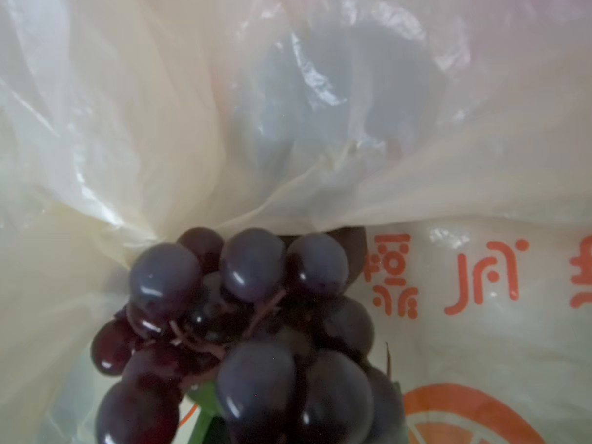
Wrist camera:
Input: Which is nearer to us in this shot, the spot at (485,442) or the spot at (61,171)?
Output: spot at (61,171)
Input: Which lies at the greater depth: the spot at (28,174) or the spot at (489,417)?
Output: spot at (489,417)
Input: From this vantage point, how far off is the spot at (15,95) in cm? Leave out the unit.
Output: 7.2
Input: What depth would a depth sensor at the camera report for the spot at (459,272) in cm? Leave out the unit.
Output: 14.0
Input: Tell me how far into the scene the spot at (135,136) sits, measured from the camera. (in cm) Leave out the unit.
Output: 8.0
Input: What's the 3D distance the spot at (15,95) to the spot at (135,136) in cm? Leave out the unit.
Output: 2.9
Input: How far would I have to move to get from the spot at (61,171) to the spot at (489,417) in a straight line in cm? Leave out the unit.
Output: 16.0
